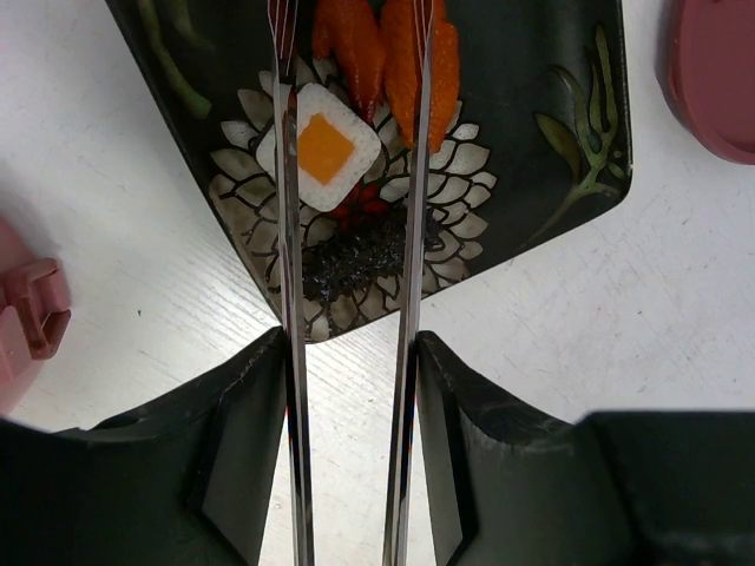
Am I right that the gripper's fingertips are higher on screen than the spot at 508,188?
No.

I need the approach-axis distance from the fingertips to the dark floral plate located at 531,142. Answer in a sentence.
The forward distance from the fingertips along the gripper's axis to the dark floral plate located at 531,142 is 119 millimetres.

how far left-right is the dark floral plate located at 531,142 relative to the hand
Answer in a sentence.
The side offset from the fingertips to the dark floral plate located at 531,142 works out to 85 millimetres right.

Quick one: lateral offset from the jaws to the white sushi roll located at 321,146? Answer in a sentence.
The left/right gap between the gripper fingers and the white sushi roll located at 321,146 measures 14 millimetres left.

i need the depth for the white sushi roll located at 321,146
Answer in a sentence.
The camera is separated from the white sushi roll located at 321,146 by 184 millimetres.

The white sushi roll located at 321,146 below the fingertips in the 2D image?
No.

